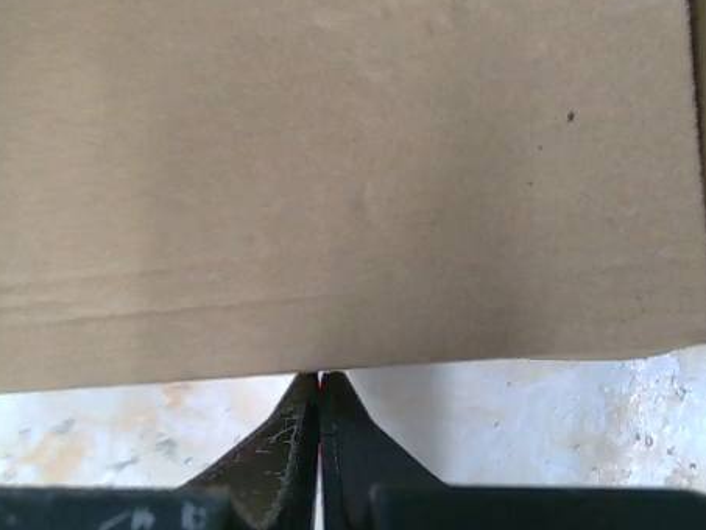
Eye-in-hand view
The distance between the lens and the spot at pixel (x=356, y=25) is 5 in.
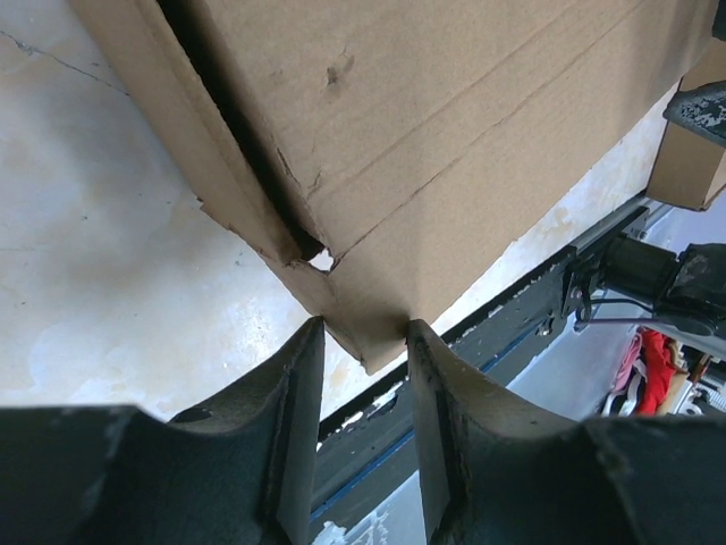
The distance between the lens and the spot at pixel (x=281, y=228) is 4 in.
